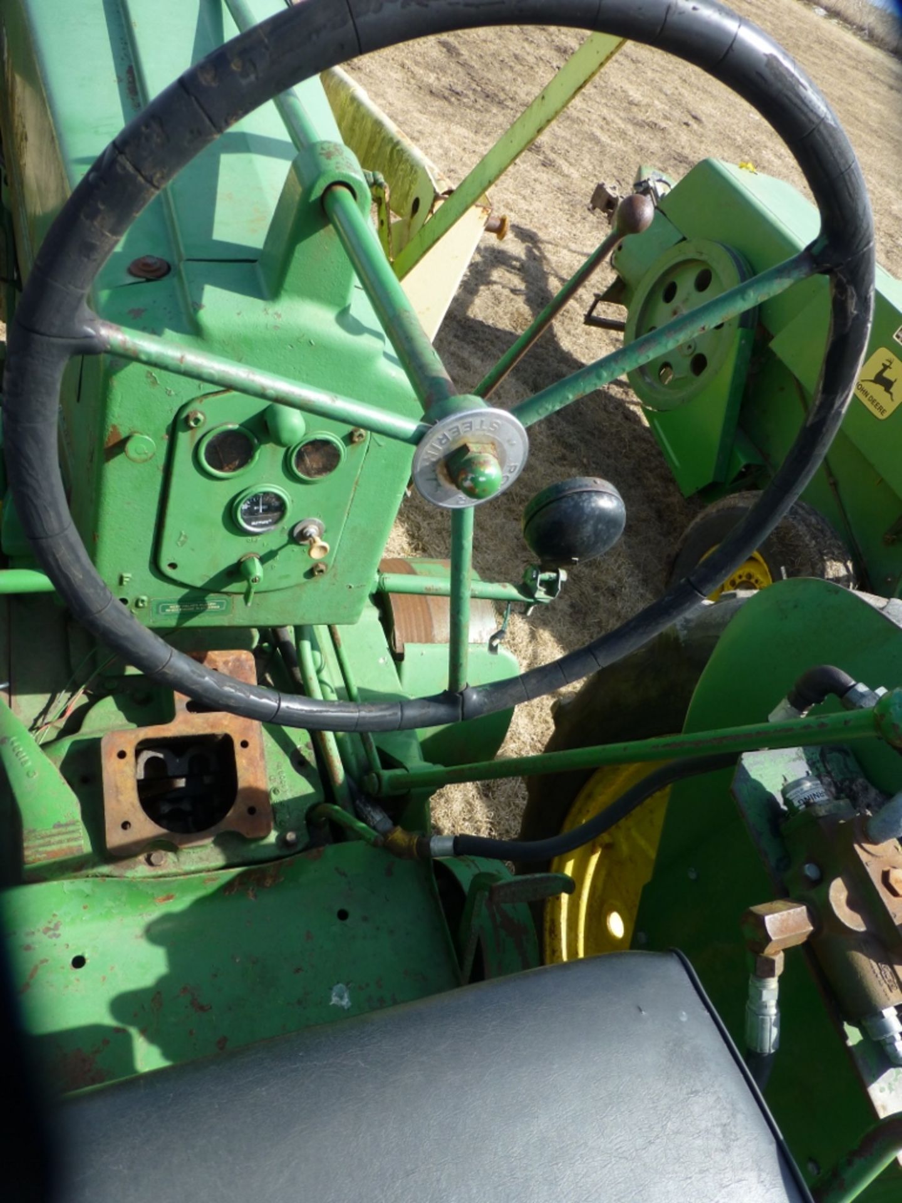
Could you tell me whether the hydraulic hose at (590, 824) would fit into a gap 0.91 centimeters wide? no
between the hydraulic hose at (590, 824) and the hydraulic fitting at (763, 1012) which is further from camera hydraulic hose
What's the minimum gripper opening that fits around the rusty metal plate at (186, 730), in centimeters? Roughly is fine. 15
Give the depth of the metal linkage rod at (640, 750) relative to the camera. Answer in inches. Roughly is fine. 56
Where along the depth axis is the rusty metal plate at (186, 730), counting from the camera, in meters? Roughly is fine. 1.63
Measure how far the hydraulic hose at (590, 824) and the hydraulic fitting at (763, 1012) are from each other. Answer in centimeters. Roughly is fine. 39
